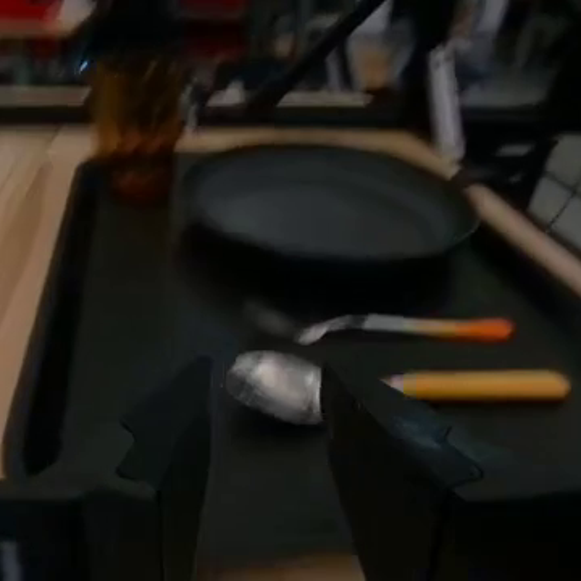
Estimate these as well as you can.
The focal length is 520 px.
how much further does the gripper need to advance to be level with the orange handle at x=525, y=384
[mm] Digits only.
161
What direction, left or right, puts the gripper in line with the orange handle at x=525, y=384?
right
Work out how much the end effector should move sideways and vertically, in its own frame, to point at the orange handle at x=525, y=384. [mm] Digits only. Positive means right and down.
157, 91
